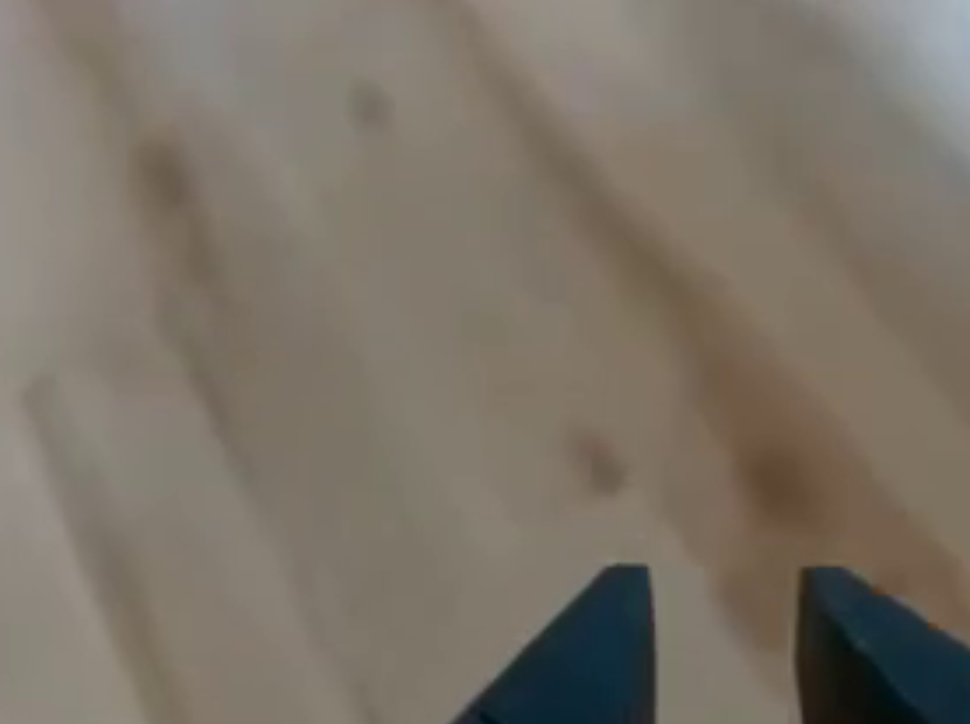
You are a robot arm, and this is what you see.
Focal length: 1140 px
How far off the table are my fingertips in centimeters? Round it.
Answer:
17
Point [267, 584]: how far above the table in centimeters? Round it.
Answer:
0
